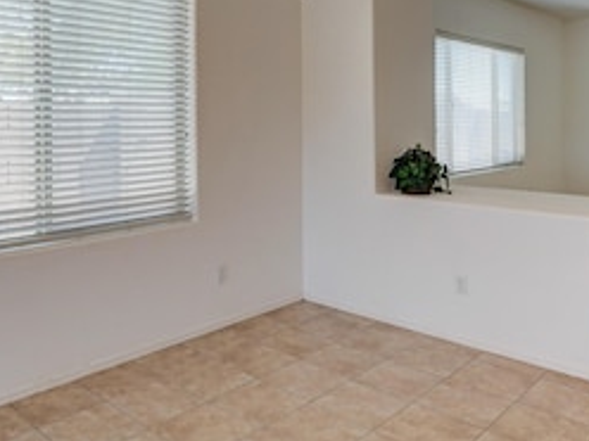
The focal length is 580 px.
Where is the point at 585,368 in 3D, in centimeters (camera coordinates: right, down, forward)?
(148, 72, 338)

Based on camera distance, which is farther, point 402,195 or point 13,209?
point 402,195

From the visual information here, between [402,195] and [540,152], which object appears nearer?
[402,195]

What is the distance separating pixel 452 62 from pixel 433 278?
117 inches

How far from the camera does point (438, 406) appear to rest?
10.0ft

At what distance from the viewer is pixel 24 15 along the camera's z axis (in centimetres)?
265

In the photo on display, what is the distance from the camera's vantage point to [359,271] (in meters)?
4.21

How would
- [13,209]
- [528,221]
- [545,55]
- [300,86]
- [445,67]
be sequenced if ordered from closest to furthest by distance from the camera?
[13,209] < [528,221] < [300,86] < [445,67] < [545,55]

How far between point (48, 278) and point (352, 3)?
8.53 ft

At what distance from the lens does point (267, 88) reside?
13.0ft

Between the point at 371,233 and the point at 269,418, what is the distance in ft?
5.25

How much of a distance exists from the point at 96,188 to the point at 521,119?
583 centimetres

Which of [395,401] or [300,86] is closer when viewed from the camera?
[395,401]

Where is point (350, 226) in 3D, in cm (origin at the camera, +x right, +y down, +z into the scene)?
(36, 0, 420)

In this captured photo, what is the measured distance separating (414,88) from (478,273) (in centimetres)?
138

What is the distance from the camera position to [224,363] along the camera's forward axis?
3.43 m

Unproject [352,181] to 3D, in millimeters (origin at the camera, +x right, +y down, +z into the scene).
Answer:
(382, -311, 4121)

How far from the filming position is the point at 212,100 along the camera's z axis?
3.59 m

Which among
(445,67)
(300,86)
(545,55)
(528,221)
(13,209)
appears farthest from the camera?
(545,55)

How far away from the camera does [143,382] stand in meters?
3.19

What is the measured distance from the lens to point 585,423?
2.94 metres

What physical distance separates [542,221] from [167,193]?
2132mm

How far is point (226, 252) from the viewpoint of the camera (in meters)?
3.88
